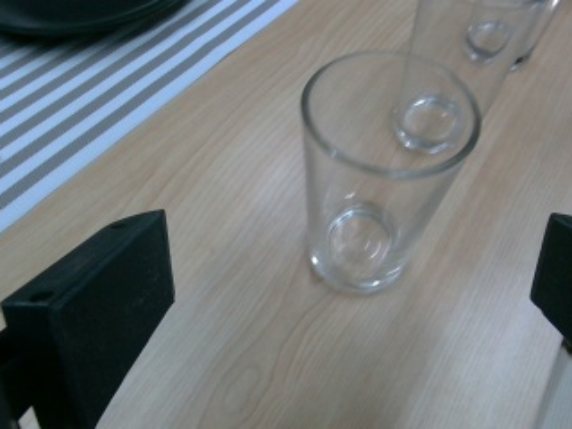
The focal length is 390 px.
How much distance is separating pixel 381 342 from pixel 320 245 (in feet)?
0.21

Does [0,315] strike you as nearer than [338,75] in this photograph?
No

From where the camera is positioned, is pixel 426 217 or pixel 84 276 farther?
pixel 426 217

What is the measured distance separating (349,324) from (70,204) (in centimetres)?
18.9

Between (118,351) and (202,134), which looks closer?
(118,351)

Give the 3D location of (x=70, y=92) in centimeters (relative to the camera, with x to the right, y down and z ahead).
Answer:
(-16.6, -9.5, 31.3)

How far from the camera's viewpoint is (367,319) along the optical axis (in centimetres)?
20.6

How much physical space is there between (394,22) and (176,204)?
0.26m

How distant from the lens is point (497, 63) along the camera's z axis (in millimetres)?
193

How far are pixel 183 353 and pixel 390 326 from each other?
109mm

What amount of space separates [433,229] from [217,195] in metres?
0.14

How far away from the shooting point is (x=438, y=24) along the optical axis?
7.38 inches

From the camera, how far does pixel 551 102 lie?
0.934 ft

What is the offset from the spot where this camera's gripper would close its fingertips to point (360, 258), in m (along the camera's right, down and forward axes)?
(0.015, 0.012, 0.063)

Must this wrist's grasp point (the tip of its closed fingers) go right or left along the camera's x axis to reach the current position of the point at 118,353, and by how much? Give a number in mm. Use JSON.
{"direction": "left", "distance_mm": 50}

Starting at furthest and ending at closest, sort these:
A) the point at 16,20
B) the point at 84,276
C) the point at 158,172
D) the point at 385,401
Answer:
the point at 16,20, the point at 158,172, the point at 385,401, the point at 84,276

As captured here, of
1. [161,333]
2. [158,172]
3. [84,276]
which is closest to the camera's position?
[84,276]

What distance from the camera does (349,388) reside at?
0.19 metres

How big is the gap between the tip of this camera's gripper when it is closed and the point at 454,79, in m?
0.08

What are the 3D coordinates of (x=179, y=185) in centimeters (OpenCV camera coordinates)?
(-6.9, -1.9, 26.0)

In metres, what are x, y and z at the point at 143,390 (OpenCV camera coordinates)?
(-0.069, 0.086, 0.194)

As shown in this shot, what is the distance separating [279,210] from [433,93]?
123 millimetres

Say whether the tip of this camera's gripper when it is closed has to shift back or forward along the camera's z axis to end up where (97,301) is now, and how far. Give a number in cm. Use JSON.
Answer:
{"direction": "back", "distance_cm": 4.4}

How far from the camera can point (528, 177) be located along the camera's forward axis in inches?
9.80

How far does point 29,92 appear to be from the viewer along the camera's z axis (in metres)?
0.32

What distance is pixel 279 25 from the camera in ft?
1.15

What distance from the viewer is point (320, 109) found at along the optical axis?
0.510 ft
